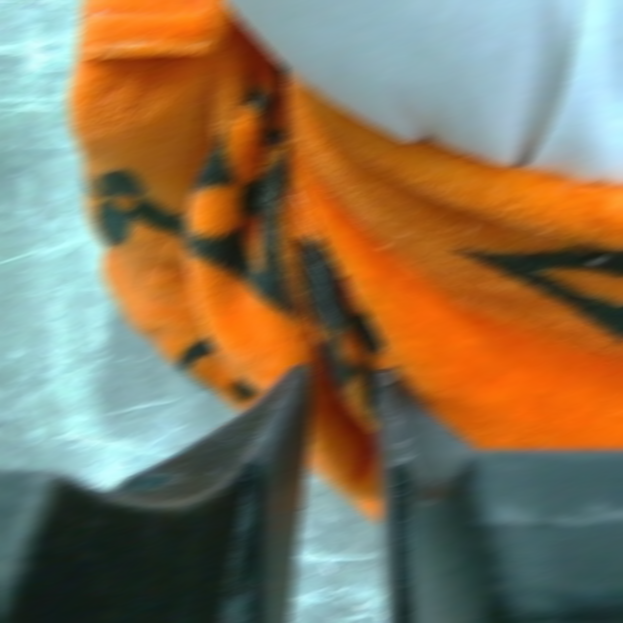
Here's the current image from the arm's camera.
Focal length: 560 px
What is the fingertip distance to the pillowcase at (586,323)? 6.2 cm
